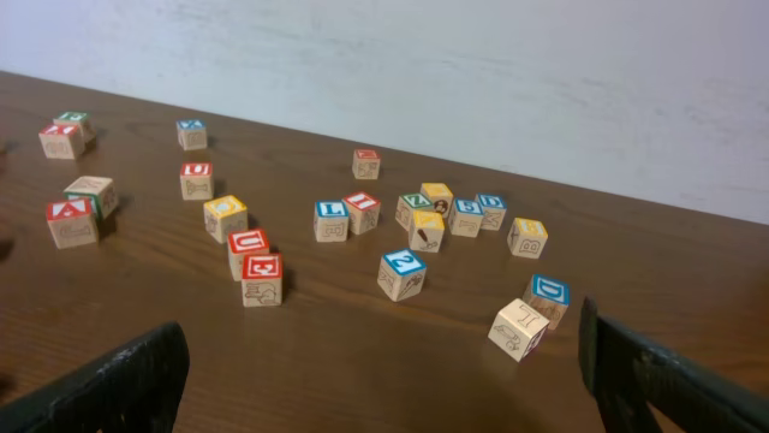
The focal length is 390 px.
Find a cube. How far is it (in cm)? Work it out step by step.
Pixel: (225, 212)
Edges: (206, 224), (246, 213)
Size in the image = √((246 − 206)² + (224 − 213)²) = 41 px
Actual size ≈ 4.0 cm
Depth = focal length × actual size / size in the image = 390 × 4.0 / 41 = 38.0 cm
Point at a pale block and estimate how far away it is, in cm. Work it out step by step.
Pixel: (526, 236)
Edges: (509, 235), (545, 241)
Size in the image = √((545 − 509)² + (241 − 235)²) = 36 px
Actual size ≈ 3.8 cm
Depth = focal length × actual size / size in the image = 390 × 3.8 / 36 = 41.2 cm
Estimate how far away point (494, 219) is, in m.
0.452
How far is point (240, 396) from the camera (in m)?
0.250
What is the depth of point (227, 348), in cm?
27.7
